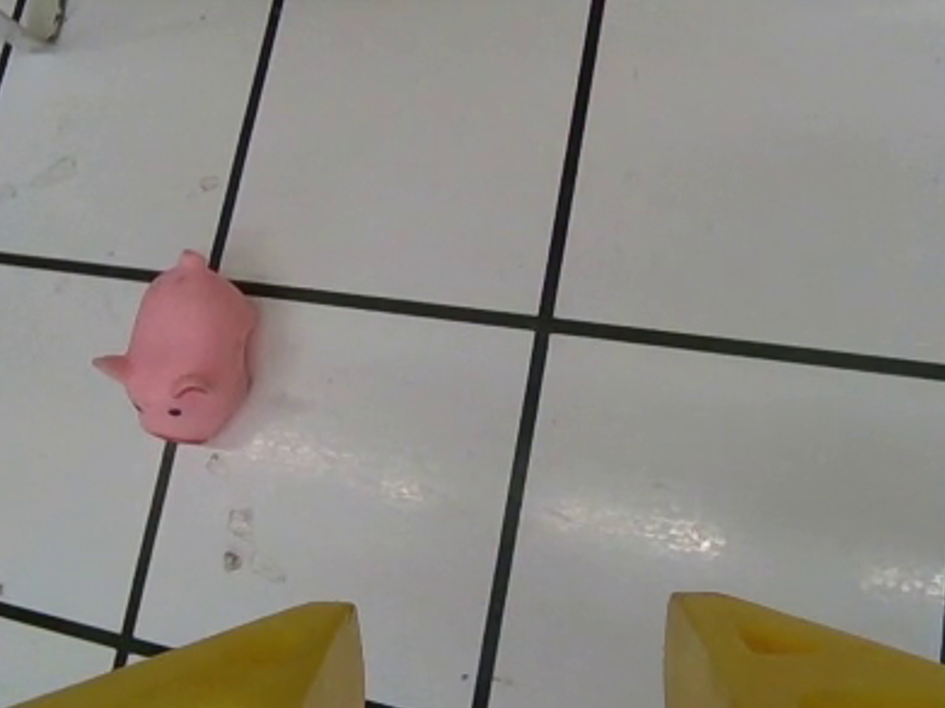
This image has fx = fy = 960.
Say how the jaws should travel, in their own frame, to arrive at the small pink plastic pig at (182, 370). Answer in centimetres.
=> 8.1 cm left; 5.2 cm down; 14.0 cm forward.
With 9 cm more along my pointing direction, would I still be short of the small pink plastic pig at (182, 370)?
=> Yes.
